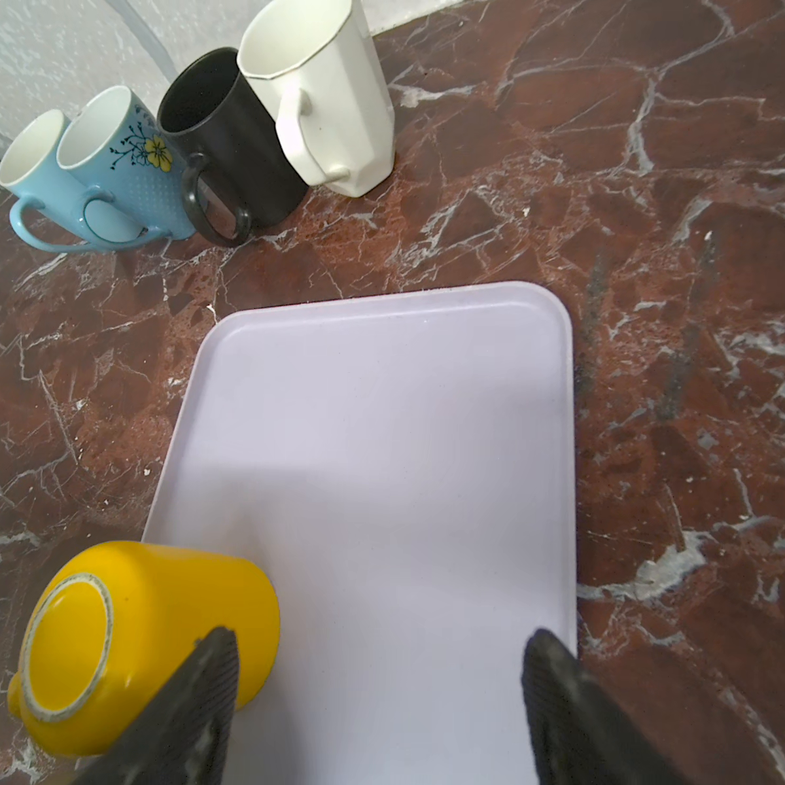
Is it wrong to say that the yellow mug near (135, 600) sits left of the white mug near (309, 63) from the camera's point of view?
no

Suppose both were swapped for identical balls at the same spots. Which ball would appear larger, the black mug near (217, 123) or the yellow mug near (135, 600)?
the yellow mug

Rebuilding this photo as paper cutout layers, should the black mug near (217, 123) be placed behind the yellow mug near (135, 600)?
yes

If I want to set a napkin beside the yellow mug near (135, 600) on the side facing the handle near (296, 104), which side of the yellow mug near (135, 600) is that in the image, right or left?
right

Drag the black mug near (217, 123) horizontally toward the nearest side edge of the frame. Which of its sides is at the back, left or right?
right

